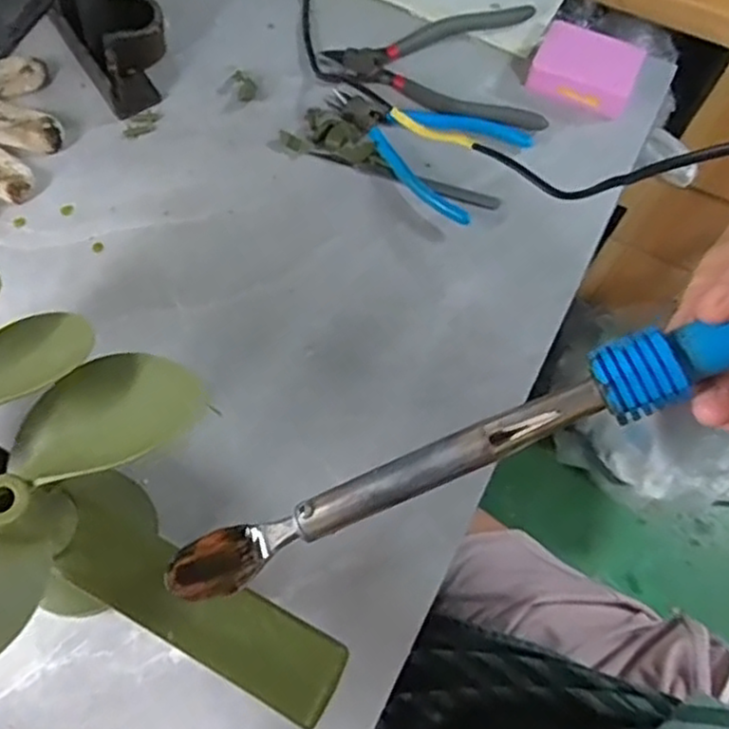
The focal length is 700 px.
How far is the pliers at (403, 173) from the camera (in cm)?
51.2
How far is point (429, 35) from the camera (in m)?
0.553
